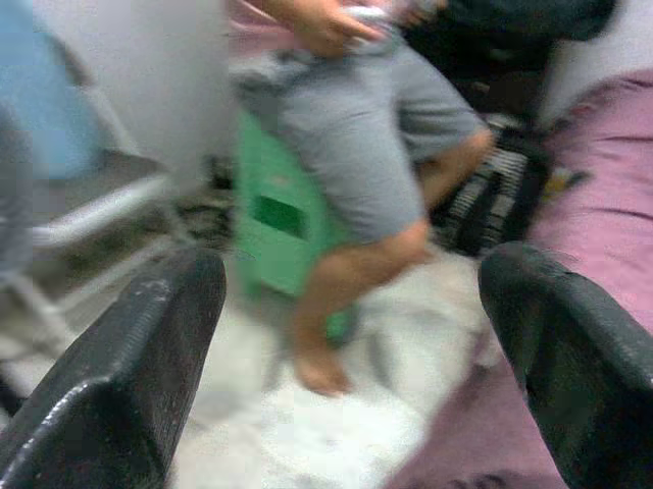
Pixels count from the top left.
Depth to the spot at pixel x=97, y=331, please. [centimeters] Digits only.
6.3

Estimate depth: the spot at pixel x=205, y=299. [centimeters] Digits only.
8.9

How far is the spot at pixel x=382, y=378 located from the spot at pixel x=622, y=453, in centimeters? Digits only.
98.2

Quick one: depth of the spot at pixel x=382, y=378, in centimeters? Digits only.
99.5

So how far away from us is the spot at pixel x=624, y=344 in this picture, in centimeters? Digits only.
6.1

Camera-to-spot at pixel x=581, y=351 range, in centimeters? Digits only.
6.6

